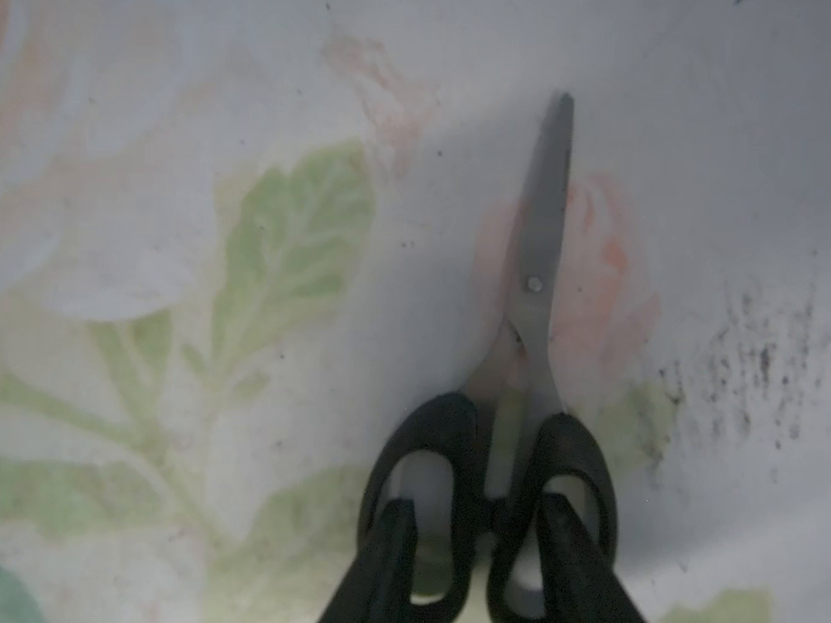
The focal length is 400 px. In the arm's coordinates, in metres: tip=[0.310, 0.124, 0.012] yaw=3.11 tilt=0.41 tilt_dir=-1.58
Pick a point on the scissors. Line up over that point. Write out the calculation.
Scissors: at (447, 429)
Going straight down, the gripper lands at: (465, 507)
Error right in the image ≈ -0.004 m
Error up in the image ≈ 0.021 m
Image right, in the arm's axes = (cos(yaw), sin(yaw)) = (cos(3.11), sin(3.11)) = (-1.000, 0.032)
Image up, in the arm's axes = (-sin(yaw), cos(yaw)) = (-0.032, -1.000)
Move = error right * image right + error up * image up = -0.004 * (-1.000, 0.032) + 0.021 * (-0.032, -1.000) = (0.003, -0.021) m
Goal = tip + move = (0.310, 0.124) + (0.003, -0.021) = (0.313, 0.103) m
Length of the move = sqrt(0.003^2 + (-0.021)^2) = 0.021 m
Already lined up (within 0.02 m)? 0.021 >= 0.02, so no
